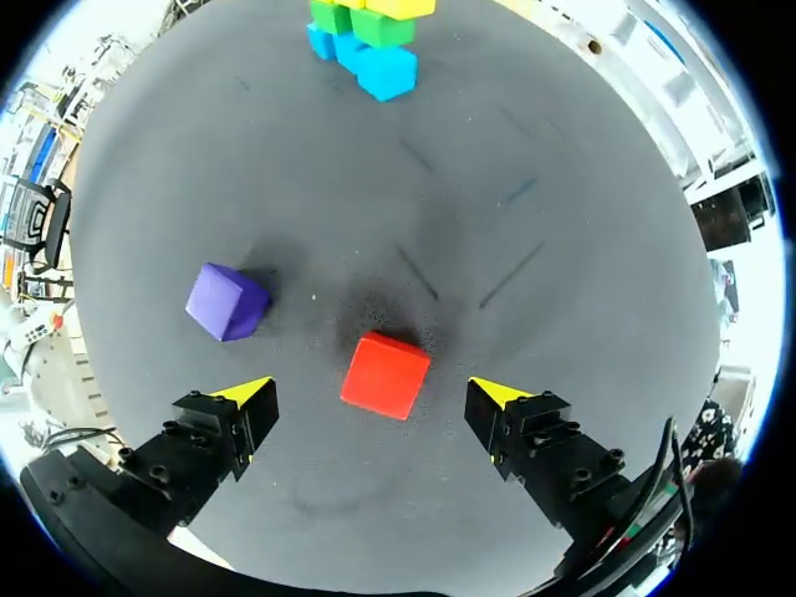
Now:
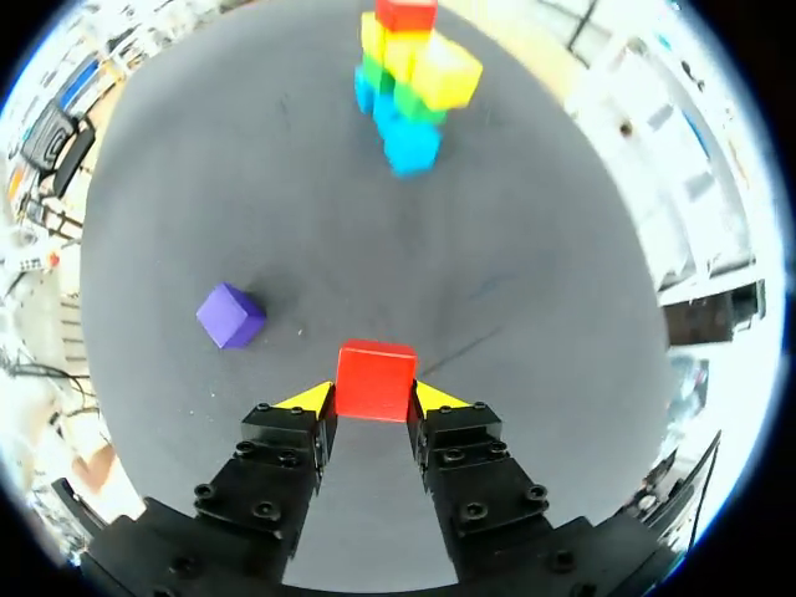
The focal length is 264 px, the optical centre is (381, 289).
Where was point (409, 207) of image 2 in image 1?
[403, 131]
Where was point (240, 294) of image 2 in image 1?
[233, 271]
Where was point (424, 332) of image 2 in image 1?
[459, 263]
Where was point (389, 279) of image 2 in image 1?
[402, 211]
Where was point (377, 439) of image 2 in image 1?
[433, 407]
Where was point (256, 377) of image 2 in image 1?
[275, 367]
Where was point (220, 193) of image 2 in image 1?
[195, 181]
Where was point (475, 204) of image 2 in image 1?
[474, 116]
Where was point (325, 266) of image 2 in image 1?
[323, 216]
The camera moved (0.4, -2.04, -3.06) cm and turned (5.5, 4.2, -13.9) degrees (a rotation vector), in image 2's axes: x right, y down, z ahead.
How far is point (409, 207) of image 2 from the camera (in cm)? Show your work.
Same point in image 1: (403, 131)
Lens distortion: too large to triangulate
Depth ≈ 18.6 cm
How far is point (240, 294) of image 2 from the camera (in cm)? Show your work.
Same point in image 1: (233, 271)
Lens distortion: too large to triangulate
Depth ≈ 15.8 cm
